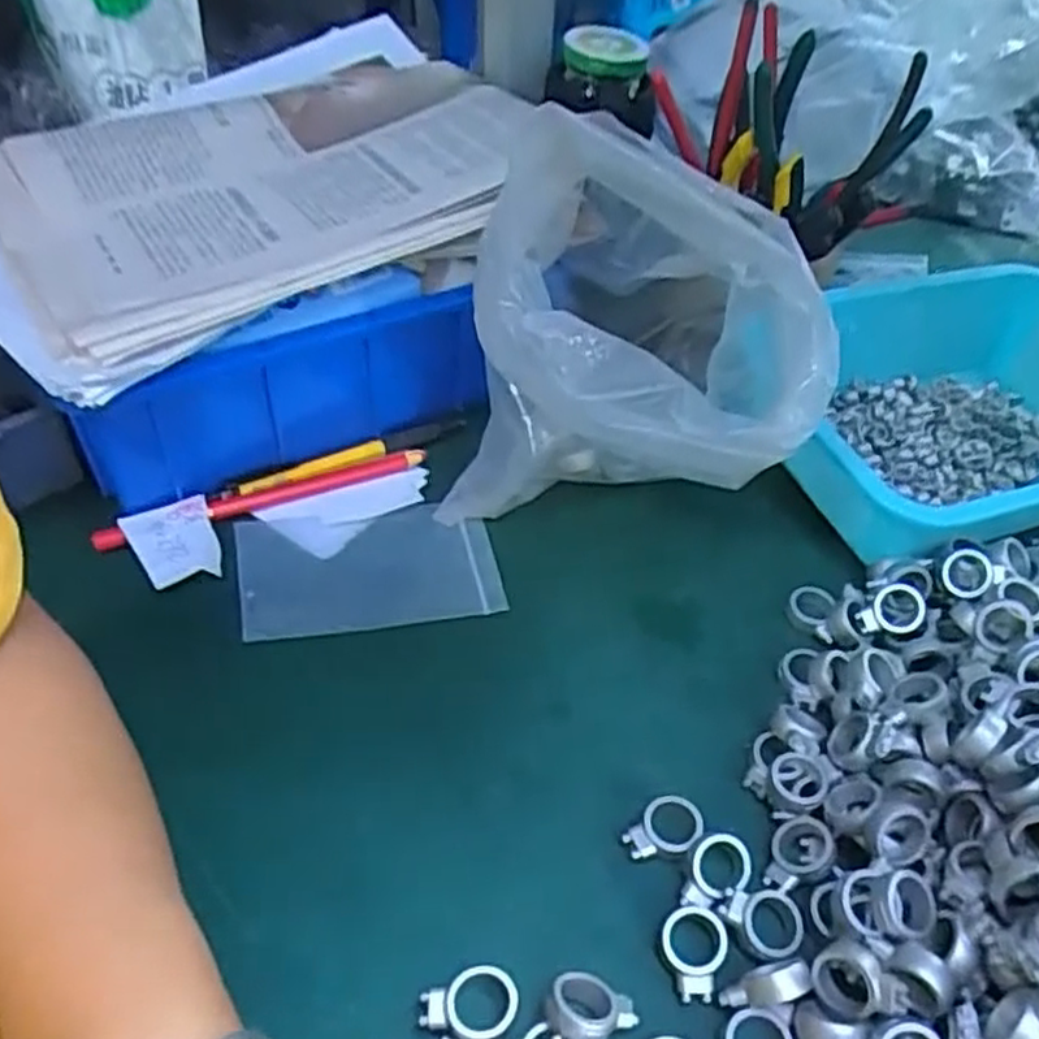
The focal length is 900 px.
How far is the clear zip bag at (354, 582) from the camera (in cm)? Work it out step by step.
Opposite edges: (236, 582), (495, 558)
Real size ~ 13.6 cm
Size in the image = sqrt((495 - 236)**2 + (582 - 558)**2) = 260 px
Depth = focal length * real size / size in the image = 900 * 13.6 / 260 = 47.1 cm
